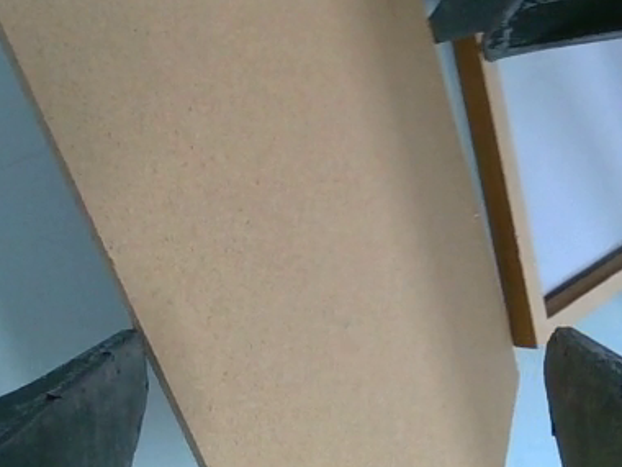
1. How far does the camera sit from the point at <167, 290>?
16.0 centimeters
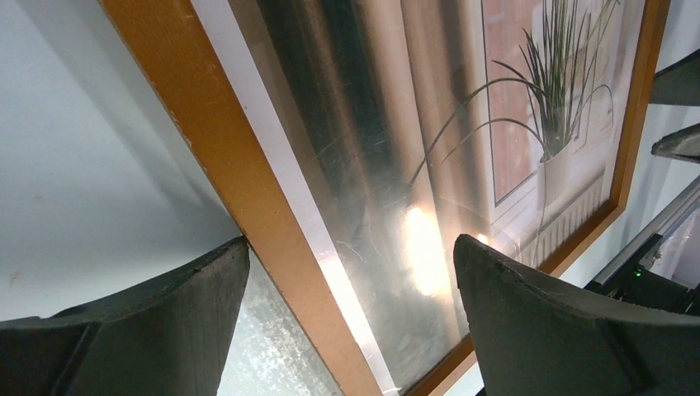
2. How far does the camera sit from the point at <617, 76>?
26.6 centimeters
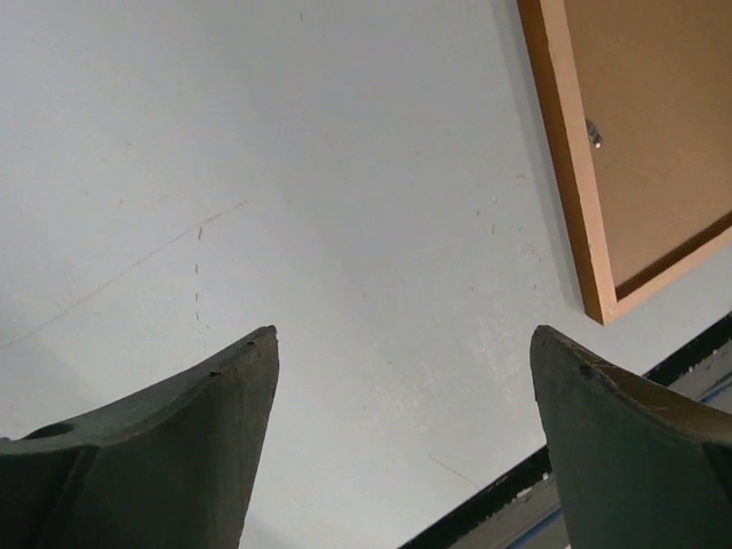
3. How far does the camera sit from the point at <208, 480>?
10.0 centimeters
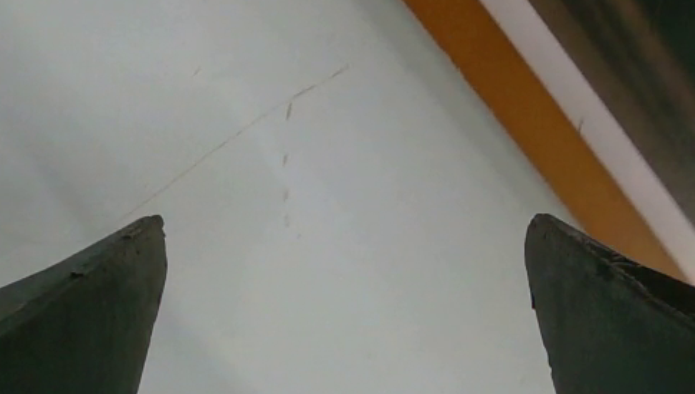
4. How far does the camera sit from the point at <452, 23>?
21.0 centimeters
